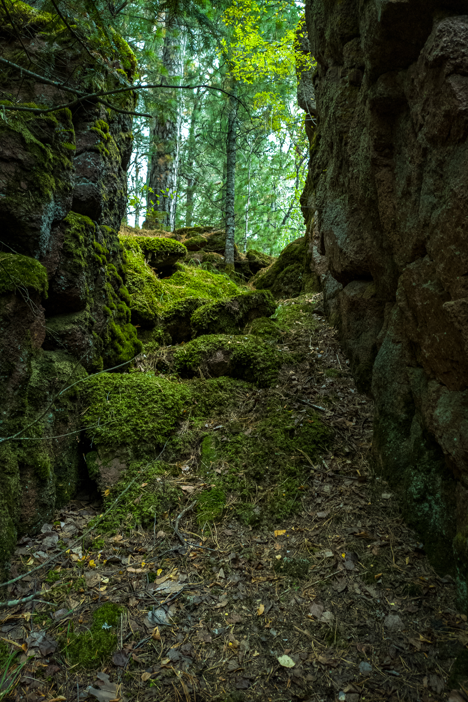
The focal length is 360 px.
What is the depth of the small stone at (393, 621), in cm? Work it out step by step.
Edges: (384, 623), (404, 623)
True size ≈ 12.4 cm
Size in pixels = 404 - 384 = 20 px
Depth = focal length · true size / size in pixels = 360 · 12.4 / 20 = 223.2 cm
